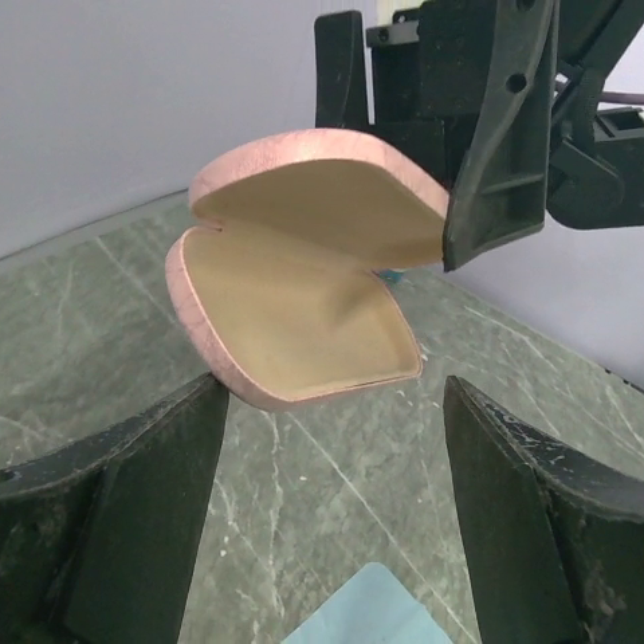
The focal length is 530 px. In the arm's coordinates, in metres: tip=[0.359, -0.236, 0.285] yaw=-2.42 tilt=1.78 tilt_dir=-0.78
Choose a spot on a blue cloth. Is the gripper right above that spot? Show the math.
Blue cloth: pixel (372, 611)
Going straight down, the gripper lands: below the image
Gap right in the image ≈ 0.095 m
Gap up in the image ≈ 0.070 m
Image right, in the arm's axes = (cos(yaw), sin(yaw)) = (cos(-2.42), sin(-2.42)) = (-0.751, -0.661)
Image up, in the arm's axes = (-sin(yaw), cos(yaw)) = (0.661, -0.751)
Move = gap right · image right + gap up · image up = 0.095 · (-0.751, -0.661) + 0.070 · (0.661, -0.751) = (-0.025, -0.115) m
New position = tip + move = (0.359, -0.236) + (-0.025, -0.115) = (0.334, -0.351) m
Length of the move = √((-0.025)² + (-0.115)²) = 0.118 m
Lined up (within 0.02 m)? 0.118 ≥ 0.02, so no
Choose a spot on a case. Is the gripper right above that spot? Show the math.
Case: pixel (285, 307)
Going straight down, the gripper lands: below the image
Gap right in the image ≈ -0.025 m
Gap up in the image ≈ 0.042 m
Image right, in the arm's axes = (cos(yaw), sin(yaw)) = (cos(-2.42), sin(-2.42)) = (-0.751, -0.661)
Image up, in the arm's axes = (-sin(yaw), cos(yaw)) = (0.661, -0.751)
Move = gap right · image right + gap up · image up = -0.025 · (-0.751, -0.661) + 0.042 · (0.661, -0.751) = (0.047, -0.015) m
New position = tip + move = (0.359, -0.236) + (0.047, -0.015) = (0.406, -0.251) m
Length of the move = √(0.047² + (-0.015)²) = 0.049 m
Lined up (within 0.02 m)? 0.049 ≥ 0.02, so no
